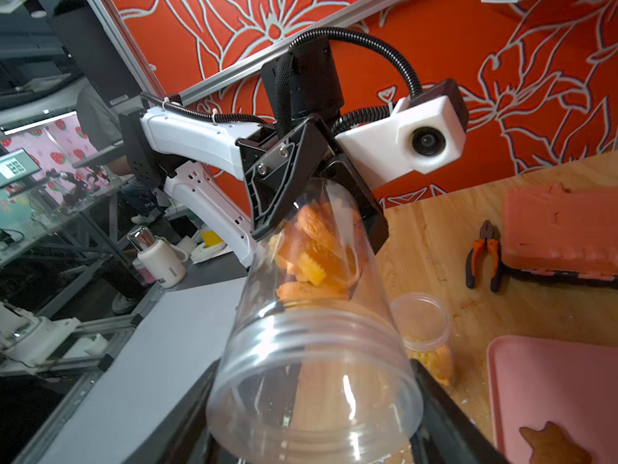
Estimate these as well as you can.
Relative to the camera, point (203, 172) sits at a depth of 45.1 cm.
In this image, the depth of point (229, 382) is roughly 6.5 cm.
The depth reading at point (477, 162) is 64.8 cm.
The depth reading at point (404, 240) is 57.4 cm.
